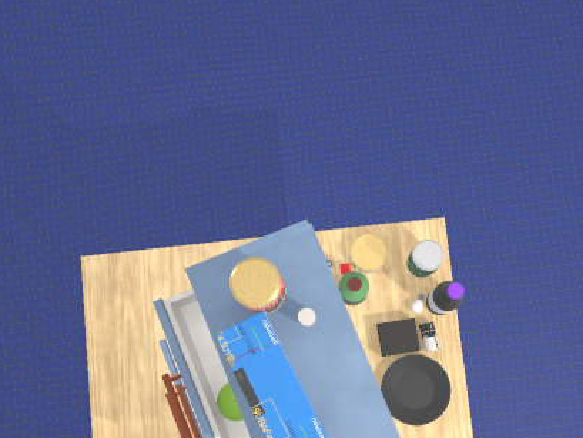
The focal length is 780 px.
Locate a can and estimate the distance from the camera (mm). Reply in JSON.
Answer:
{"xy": [425, 258], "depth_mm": 1597}

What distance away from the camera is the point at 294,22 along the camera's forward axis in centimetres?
264.5

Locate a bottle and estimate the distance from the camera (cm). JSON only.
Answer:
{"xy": [354, 287], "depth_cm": 157.7}

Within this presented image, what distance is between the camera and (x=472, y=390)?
237.5 centimetres

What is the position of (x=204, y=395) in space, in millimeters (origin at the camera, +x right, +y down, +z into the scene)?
(-127, 259, 1133)

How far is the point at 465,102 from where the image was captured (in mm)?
2561

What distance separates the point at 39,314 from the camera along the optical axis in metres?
2.493

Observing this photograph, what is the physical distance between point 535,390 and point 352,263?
1.012 metres

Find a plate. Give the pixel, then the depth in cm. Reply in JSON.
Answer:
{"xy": [415, 390], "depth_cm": 165.9}

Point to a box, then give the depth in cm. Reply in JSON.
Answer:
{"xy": [398, 337], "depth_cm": 164.7}

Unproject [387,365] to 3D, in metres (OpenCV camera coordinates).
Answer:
(0.208, 0.320, 1.677)

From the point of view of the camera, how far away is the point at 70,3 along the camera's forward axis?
269.8cm

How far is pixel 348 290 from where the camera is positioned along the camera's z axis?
5.234 ft

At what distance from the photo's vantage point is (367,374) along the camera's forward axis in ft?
3.581

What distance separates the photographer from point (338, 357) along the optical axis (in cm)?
109.8
